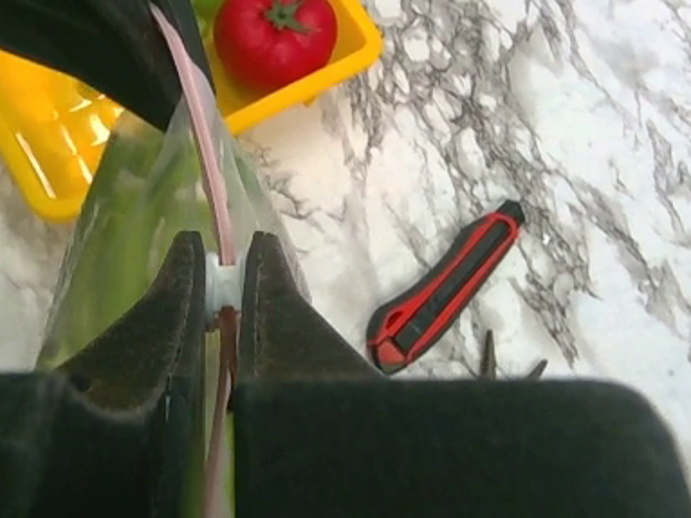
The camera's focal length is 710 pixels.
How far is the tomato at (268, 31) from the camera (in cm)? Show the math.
True size ≈ 7.7 cm
Endpoints: (220, 56), (327, 2)
Size in the image = sqrt((327 - 220)^2 + (56 - 2)^2) = 120 px
Distance = focal length * true size / size in the image = 710 * 7.7 / 120 = 45.6 cm
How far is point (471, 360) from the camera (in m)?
0.477
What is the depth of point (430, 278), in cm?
47.4
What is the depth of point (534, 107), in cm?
55.6
